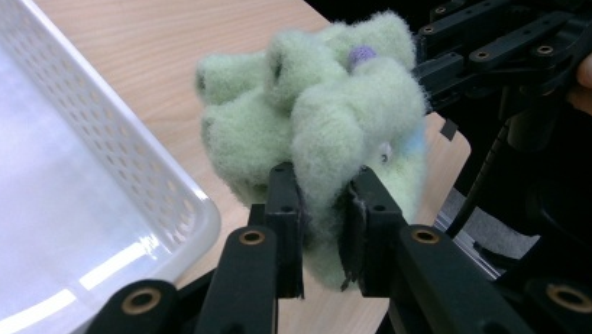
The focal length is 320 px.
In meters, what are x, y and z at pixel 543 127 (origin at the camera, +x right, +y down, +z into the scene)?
(0.159, -0.025, 0.201)

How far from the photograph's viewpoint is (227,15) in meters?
0.410

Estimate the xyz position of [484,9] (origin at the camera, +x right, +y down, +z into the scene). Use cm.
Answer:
(10.1, -8.4, 16.7)

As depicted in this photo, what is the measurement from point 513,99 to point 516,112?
1.2cm

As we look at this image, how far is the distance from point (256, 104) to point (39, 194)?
20.3cm

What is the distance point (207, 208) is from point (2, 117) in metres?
0.193

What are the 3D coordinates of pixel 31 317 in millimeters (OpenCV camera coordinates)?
(-149, 85, 175)

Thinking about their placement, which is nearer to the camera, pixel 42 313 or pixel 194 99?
pixel 42 313

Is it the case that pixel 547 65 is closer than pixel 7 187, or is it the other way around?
pixel 547 65

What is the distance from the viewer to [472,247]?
4.076 feet

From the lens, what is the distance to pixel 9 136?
22.3 cm

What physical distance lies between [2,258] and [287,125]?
0.672 feet

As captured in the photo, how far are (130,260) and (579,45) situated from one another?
277 mm

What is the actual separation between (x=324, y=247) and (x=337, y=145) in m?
0.031

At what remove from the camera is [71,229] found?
0.206m

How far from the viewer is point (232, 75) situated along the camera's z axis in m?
0.103

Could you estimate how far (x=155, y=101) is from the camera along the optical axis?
28.9cm

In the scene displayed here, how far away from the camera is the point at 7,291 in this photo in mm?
177

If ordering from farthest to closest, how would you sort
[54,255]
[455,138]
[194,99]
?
[455,138] > [194,99] > [54,255]

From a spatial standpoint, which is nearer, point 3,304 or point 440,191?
point 3,304

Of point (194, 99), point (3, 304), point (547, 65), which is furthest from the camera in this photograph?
point (194, 99)

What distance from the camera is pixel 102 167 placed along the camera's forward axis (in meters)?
0.232

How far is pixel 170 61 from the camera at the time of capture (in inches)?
12.78
